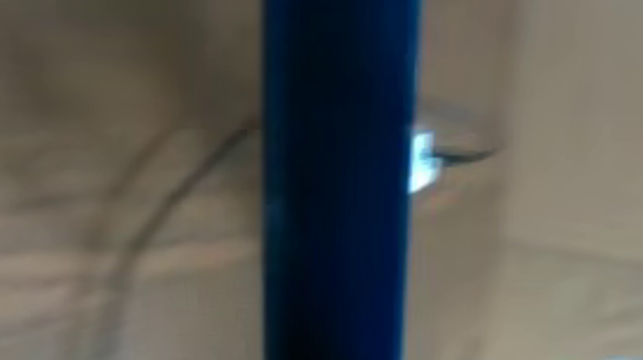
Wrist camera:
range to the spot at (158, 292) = 40.6 cm.
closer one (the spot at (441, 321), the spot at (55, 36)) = The spot at (55, 36).
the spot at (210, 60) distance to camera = 42.6 cm.
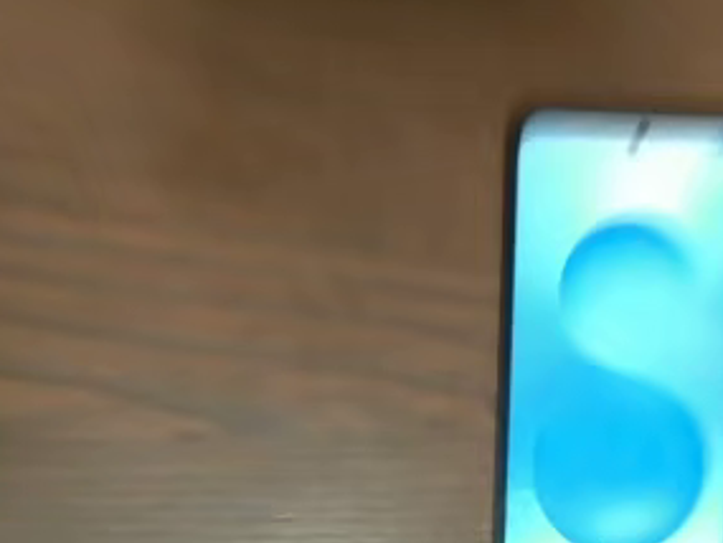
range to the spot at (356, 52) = 23.8 cm.
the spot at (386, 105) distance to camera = 23.9 cm.
